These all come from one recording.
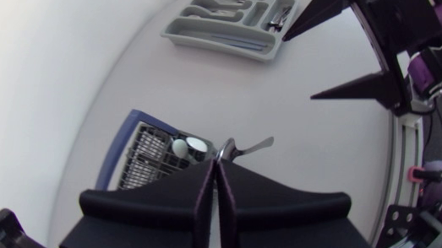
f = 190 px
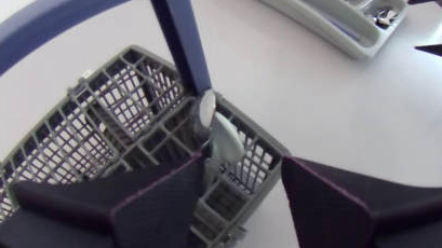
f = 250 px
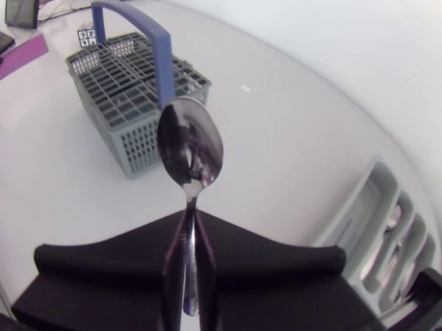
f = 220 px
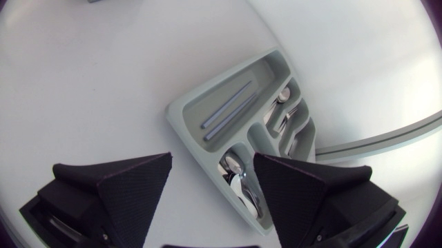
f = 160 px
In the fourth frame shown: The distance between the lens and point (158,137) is 19.0 centimeters.
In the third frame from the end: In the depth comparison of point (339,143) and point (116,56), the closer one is point (116,56).
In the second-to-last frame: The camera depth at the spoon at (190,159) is 9.5 centimeters.
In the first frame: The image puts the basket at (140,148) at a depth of 30.4 centimeters.
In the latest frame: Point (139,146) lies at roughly 17.2 centimeters from the camera.
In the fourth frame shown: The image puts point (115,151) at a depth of 15.2 centimeters.
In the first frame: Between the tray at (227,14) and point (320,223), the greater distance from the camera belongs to the tray at (227,14).
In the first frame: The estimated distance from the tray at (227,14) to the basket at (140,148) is 47.0 centimeters.
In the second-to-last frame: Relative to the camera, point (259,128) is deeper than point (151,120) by 17.4 centimeters.
